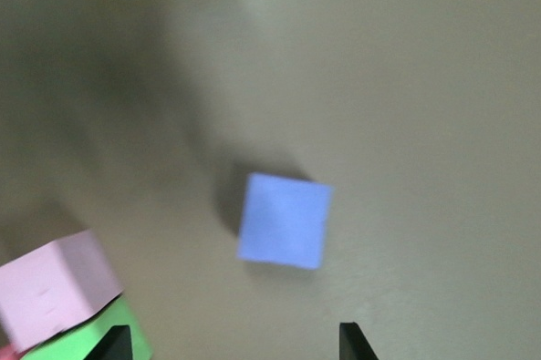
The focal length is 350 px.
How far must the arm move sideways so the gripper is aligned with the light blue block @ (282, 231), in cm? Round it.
3 cm right
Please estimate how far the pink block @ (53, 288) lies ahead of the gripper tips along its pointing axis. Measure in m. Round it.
~0.09 m
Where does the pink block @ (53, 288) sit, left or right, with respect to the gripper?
left
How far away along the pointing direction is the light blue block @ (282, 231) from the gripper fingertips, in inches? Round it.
~4 in
